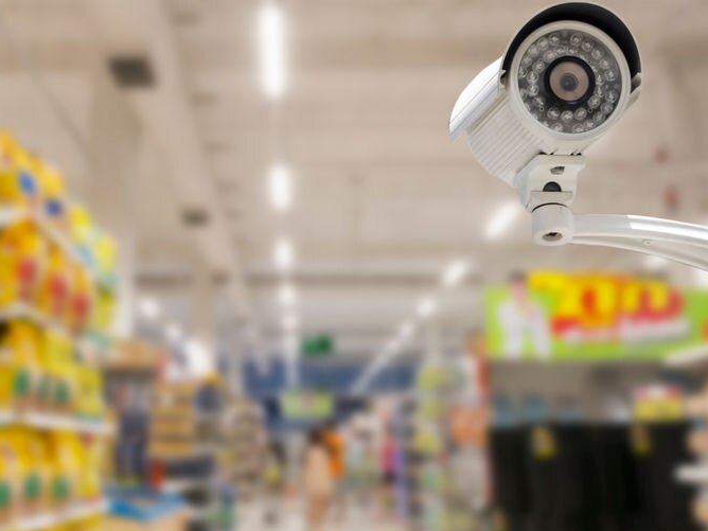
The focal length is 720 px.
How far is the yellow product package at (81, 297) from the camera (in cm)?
278.4
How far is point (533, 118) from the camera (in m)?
0.539
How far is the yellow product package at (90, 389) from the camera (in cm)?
299.2
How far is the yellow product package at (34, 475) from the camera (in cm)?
237.5
